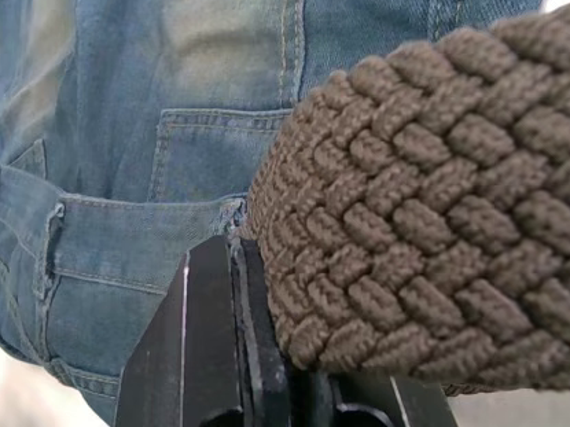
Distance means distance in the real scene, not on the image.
[INFO] pixel (7, 378) ↔ pixel (357, 208) distance: 42.1 centimeters.
[INFO] camera range to pixel (7, 378): 39.2 centimeters.
[INFO] straight-line distance pixel (300, 271) to pixel (225, 260): 1.4 centimeters.
